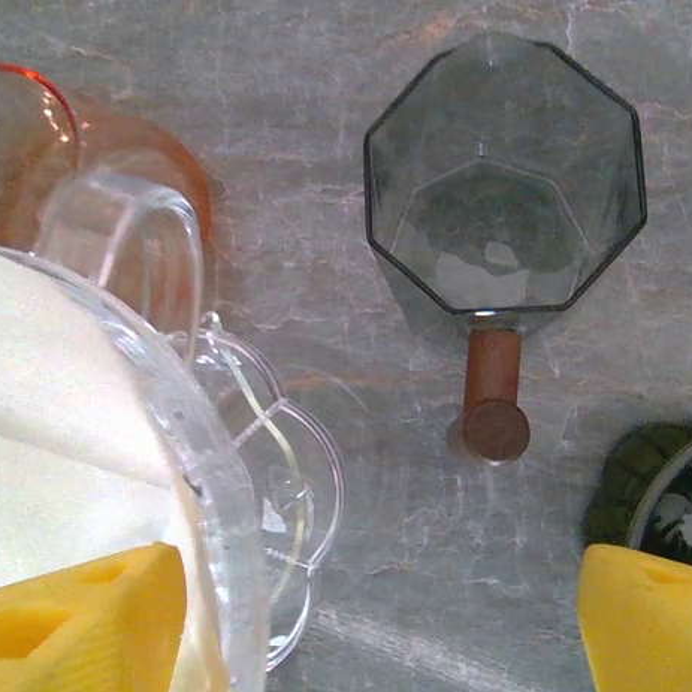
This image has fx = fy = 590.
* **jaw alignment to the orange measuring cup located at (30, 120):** Left: 18 cm / up: 5 cm
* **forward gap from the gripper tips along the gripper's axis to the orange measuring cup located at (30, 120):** 25 cm
